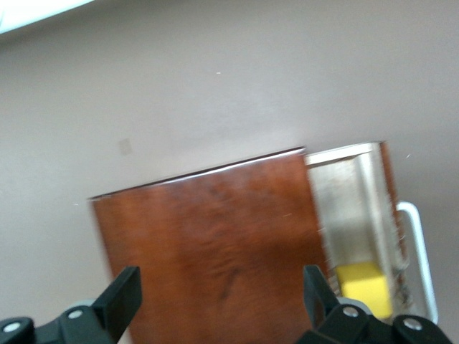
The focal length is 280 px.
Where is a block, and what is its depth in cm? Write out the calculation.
Location: (365, 286)
Opposite edges: (343, 295), (388, 287)
Span in pixels = sqrt((388 - 343)^2 + (295 - 287)^2) = 46 px
Actual span ≈ 5.2 cm
Distance from the camera = focal length * actual span / span in pixels = 280 * 5.2 / 46 = 31.7 cm
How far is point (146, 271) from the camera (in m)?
0.326
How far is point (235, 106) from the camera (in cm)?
49.3
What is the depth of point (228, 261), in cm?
30.8
